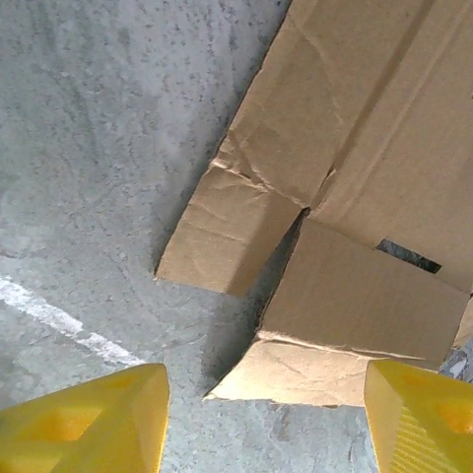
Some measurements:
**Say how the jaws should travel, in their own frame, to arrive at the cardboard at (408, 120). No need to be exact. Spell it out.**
Sixty-three millimetres to the right, forty-five millimetres up and one hundred five millimetres forward.

